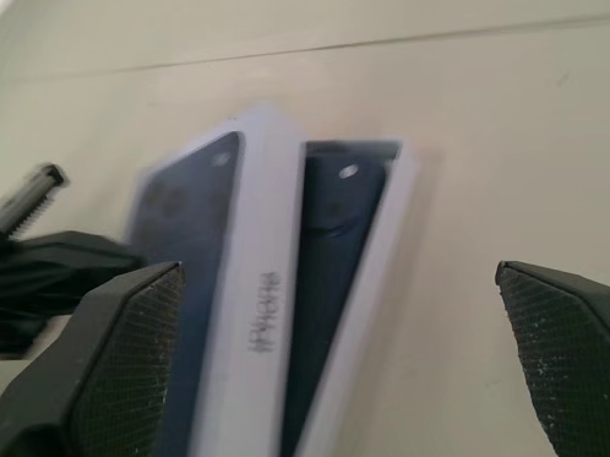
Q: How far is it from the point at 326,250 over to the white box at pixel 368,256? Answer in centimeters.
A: 1.5 centimetres
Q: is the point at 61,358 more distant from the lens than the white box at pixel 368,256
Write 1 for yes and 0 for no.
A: 0
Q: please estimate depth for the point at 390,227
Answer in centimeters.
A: 17.9 centimetres
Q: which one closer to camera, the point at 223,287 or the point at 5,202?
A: the point at 223,287
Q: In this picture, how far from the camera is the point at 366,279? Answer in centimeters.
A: 16.7 centimetres
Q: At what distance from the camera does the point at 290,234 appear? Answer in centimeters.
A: 16.6 centimetres
